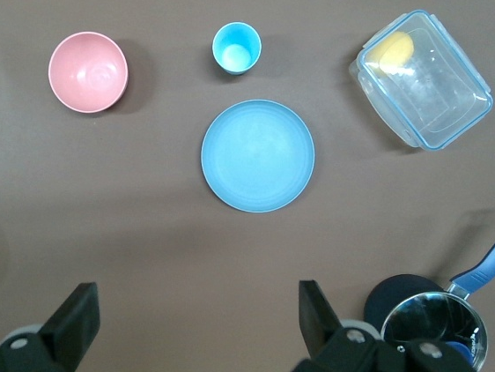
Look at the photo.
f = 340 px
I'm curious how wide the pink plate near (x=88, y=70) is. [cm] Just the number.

13.6

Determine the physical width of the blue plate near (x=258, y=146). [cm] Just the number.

20.4

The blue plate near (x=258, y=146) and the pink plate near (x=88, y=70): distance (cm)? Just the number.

33.8

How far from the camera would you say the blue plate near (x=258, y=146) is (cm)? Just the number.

62.2

